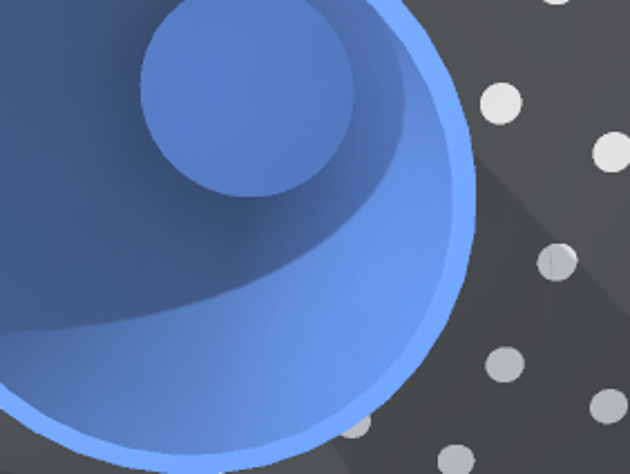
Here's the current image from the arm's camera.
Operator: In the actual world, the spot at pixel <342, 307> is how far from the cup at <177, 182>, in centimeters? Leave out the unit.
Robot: 7.8
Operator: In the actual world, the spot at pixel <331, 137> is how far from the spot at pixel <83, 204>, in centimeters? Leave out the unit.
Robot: 6.7
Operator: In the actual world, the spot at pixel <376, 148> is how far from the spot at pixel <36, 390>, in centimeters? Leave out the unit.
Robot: 8.2
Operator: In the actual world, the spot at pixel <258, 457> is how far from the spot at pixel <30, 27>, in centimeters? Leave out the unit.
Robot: 7.1
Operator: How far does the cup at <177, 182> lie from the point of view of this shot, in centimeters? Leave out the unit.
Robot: 23.6
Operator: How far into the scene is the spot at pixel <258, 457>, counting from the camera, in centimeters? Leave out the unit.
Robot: 14.6
